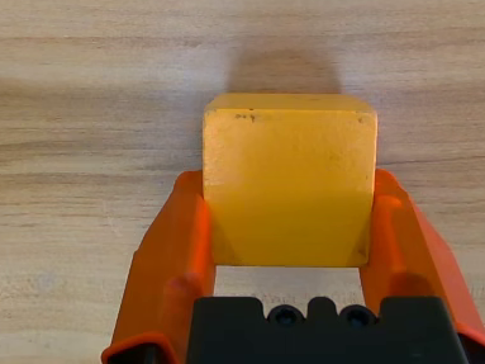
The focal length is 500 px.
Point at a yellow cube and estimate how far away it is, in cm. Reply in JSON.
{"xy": [288, 157], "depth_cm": 11.7}
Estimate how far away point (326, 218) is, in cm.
12.1
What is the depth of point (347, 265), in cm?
12.4
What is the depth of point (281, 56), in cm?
15.8
